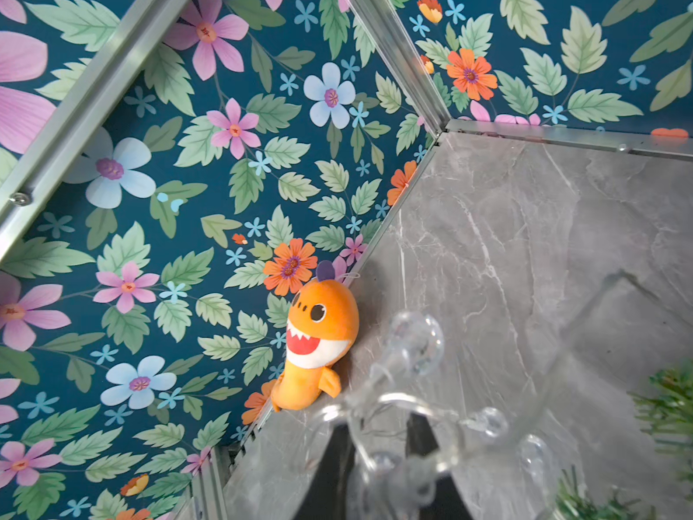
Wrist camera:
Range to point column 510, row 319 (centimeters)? Approx. 32.2 centimeters.
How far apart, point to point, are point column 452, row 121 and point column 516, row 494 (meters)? Approx. 0.512 meters.
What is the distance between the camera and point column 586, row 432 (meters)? Approx. 0.244 meters.
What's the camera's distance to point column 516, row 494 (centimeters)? Approx. 26.2 centimeters.
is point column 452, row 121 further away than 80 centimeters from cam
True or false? False.
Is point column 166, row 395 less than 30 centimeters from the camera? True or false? False.
